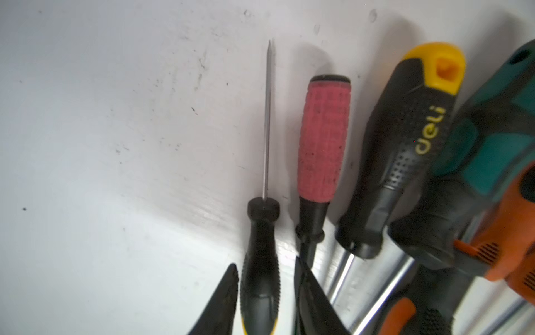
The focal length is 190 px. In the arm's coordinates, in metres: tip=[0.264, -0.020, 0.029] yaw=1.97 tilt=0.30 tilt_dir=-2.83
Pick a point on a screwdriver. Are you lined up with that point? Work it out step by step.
Screwdriver: pixel (260, 279)
Where the gripper would land: (266, 270)
Gap right in the picture ≈ -0.002 m
Gap up in the picture ≈ 0.000 m
Picture right, in the arm's axes = (cos(yaw), sin(yaw)) = (cos(1.97), sin(1.97)) = (-0.389, 0.921)
Picture up, in the arm's axes = (-sin(yaw), cos(yaw)) = (-0.921, -0.389)
Move = gap right × picture right + gap up × picture up = -0.002 × (-0.389, 0.921) + 0.000 × (-0.921, -0.389) = (0.001, -0.002) m
New position = tip + move = (0.264, -0.020) + (0.001, -0.002) = (0.265, -0.022) m
Length of the move = √(0.001² + (-0.002)²) = 0.002 m
Lined up (within 0.02 m)? 0.002 < 0.02, so yes
